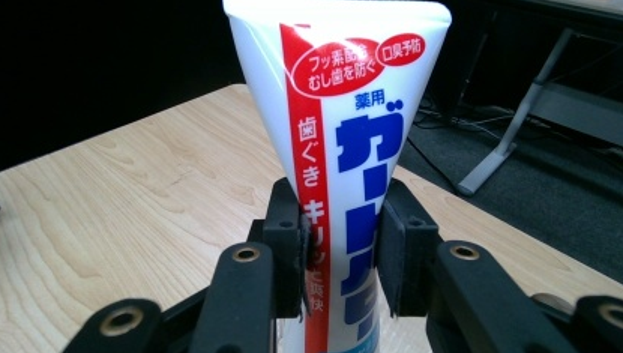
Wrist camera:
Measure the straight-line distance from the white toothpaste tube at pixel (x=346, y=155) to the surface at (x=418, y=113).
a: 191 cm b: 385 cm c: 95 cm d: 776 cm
a: 191 cm
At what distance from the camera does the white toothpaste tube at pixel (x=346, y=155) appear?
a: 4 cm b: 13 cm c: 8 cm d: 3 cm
c: 8 cm
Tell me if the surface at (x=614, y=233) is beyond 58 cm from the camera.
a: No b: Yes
b: Yes
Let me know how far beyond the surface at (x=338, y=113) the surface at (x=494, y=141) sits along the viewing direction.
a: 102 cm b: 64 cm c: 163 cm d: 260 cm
c: 163 cm
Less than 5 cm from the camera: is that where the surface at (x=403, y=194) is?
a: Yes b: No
b: No
